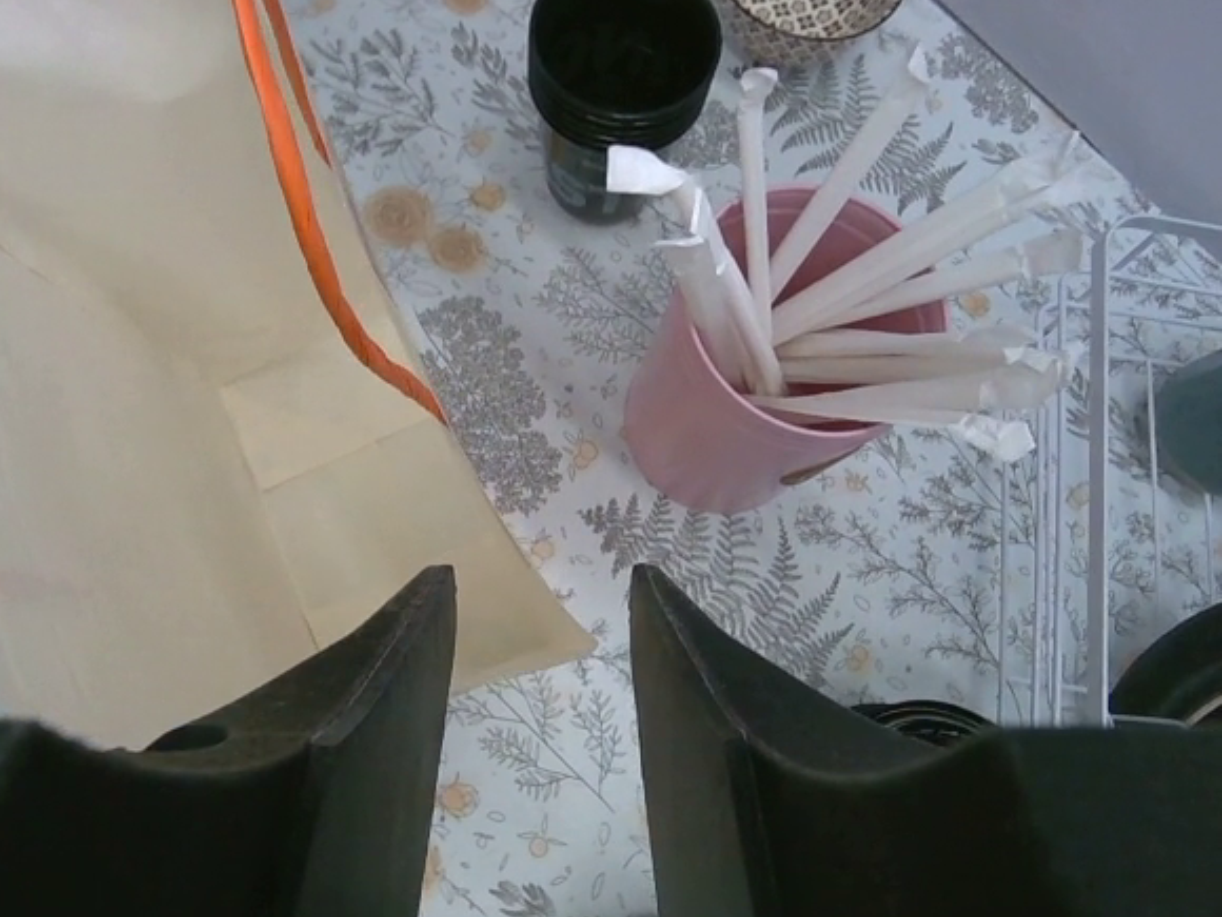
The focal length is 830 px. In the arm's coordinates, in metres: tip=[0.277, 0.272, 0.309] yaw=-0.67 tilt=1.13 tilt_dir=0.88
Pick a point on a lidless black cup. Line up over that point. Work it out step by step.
Lidless black cup: at (624, 34)
Where the gripper would land: (522, 659)
Offset right in the image ≈ 0.047 m
Offset up in the image ≈ 0.310 m
Image right, in the arm's axes = (cos(yaw), sin(yaw)) = (cos(-0.67), sin(-0.67)) = (0.784, -0.621)
Image up, in the arm's axes = (-sin(yaw), cos(yaw)) = (0.621, 0.784)
Move = offset right × image right + offset up × image up = 0.047 × (0.784, -0.621) + 0.310 × (0.621, 0.784) = (0.229, 0.214) m
Target = tip + move = (0.277, 0.272) + (0.229, 0.214) = (0.506, 0.486) m
Distance to move = √(0.229² + 0.214²) = 0.313 m
Lined up before the move (within 0.02 m)? 0.313 ≥ 0.02, so no
